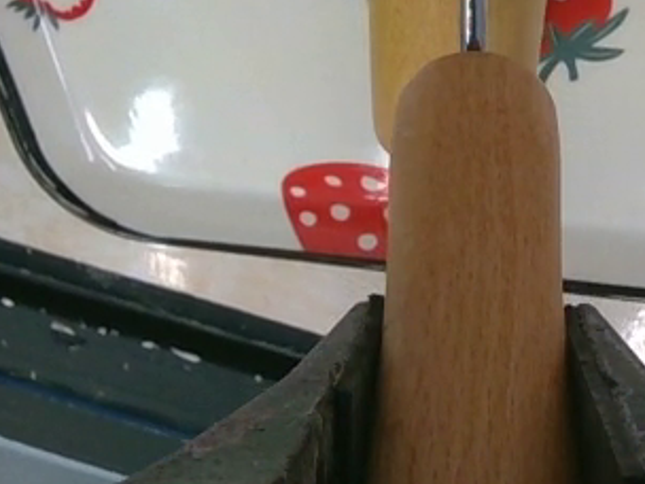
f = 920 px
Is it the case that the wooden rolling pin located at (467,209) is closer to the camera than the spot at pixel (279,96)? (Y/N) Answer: Y
